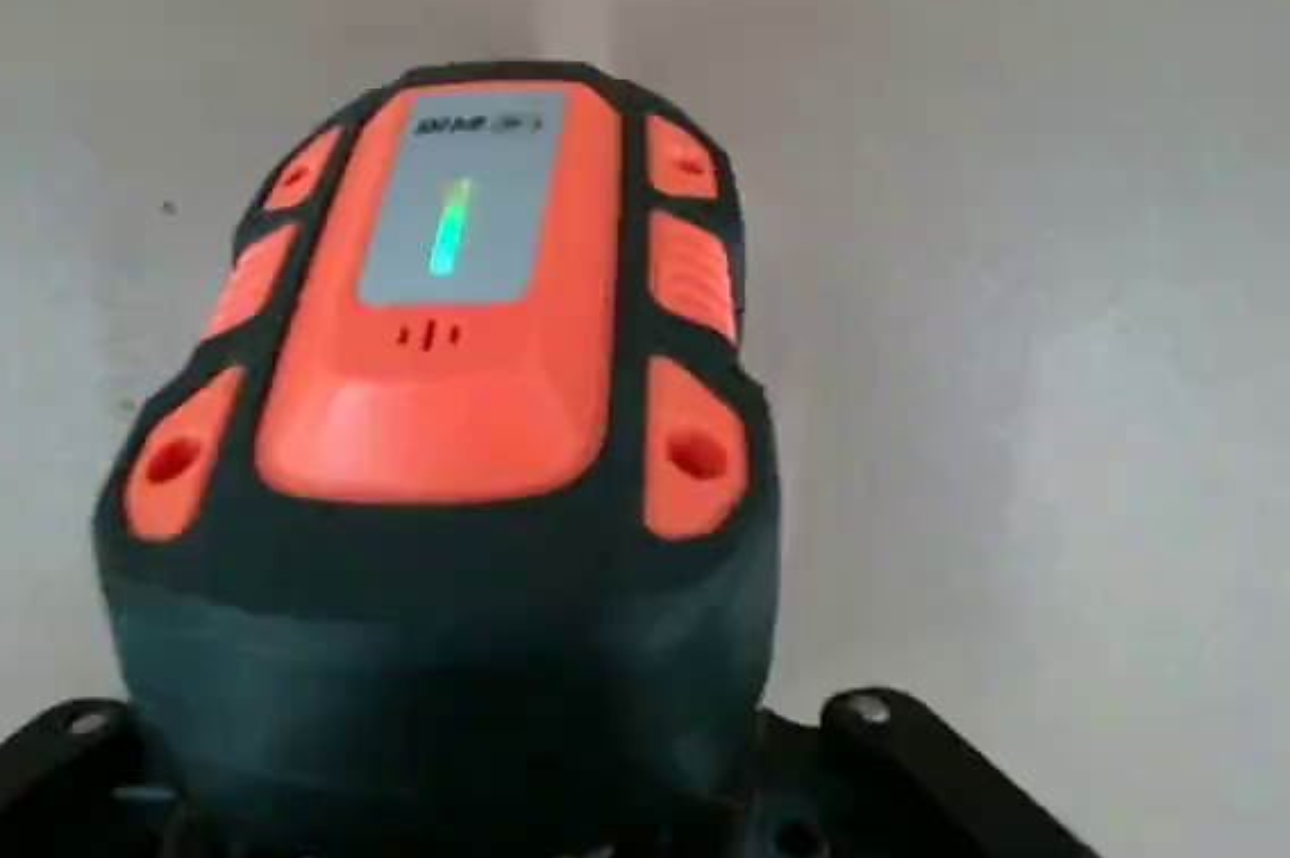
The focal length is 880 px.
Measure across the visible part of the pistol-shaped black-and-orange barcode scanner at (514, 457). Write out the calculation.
Physical span ≈ 6.1 cm
Endpoints: (118, 464), (774, 454)
Apparent span = √((774 - 118)² + (464 - 454)²) = 656 px
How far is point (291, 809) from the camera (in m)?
0.074
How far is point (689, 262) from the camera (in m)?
0.096
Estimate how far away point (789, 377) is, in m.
0.201
